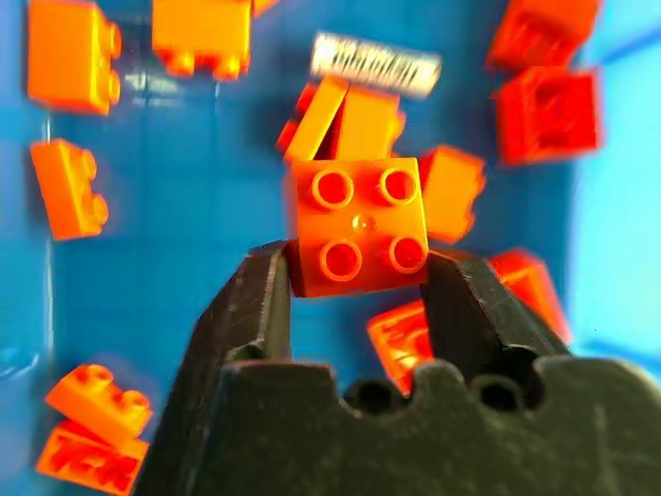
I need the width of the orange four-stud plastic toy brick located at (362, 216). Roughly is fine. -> The real-world width of the orange four-stud plastic toy brick located at (362, 216) is close to 31 millimeters.
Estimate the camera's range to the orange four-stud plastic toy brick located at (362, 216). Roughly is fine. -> The orange four-stud plastic toy brick located at (362, 216) lies at roughly 100 millimeters from the camera.
